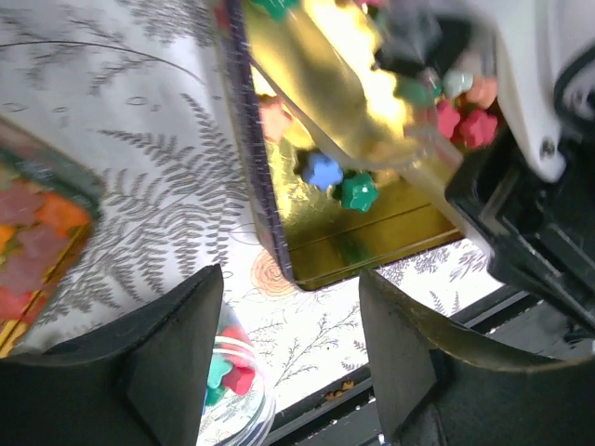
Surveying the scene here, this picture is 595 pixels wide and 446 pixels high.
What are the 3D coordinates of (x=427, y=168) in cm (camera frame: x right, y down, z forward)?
(6.4, -2.7, 19.9)

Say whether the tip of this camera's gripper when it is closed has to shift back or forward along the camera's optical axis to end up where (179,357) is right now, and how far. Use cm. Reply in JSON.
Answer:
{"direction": "back", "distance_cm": 5.4}

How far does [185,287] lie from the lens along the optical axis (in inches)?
4.62

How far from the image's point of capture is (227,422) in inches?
11.17

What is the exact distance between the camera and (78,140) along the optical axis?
18.9 centimetres

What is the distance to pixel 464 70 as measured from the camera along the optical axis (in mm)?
113

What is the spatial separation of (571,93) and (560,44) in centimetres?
1.5

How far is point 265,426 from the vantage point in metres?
0.30

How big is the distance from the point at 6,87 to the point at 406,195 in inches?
8.52

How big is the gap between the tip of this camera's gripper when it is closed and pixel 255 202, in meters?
0.09

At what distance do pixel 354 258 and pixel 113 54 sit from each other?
0.514 feet

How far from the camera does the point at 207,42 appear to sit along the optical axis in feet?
0.64

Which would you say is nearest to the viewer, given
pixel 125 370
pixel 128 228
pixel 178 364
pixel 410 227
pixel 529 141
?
pixel 125 370

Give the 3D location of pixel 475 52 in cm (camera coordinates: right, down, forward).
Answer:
(4.8, -4.6, 10.8)

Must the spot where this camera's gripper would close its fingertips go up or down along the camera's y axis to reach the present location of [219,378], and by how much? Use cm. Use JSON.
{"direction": "down", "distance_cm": 6.9}

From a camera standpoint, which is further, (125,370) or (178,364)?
(178,364)

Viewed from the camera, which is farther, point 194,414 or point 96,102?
point 96,102

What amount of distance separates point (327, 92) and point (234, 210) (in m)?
0.09

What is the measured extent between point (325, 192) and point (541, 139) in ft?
0.43

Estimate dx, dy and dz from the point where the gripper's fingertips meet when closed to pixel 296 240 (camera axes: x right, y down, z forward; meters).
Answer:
(0.003, -0.010, 0.089)

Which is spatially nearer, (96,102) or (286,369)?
(96,102)

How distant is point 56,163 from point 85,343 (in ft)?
0.39

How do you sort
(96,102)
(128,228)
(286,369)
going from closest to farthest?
(96,102) < (128,228) < (286,369)

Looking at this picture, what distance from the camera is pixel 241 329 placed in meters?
0.25

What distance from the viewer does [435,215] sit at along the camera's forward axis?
246 mm

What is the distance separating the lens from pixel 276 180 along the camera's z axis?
0.744 feet

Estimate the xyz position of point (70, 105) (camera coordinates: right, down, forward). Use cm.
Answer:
(-10.5, -5.4, 18.3)
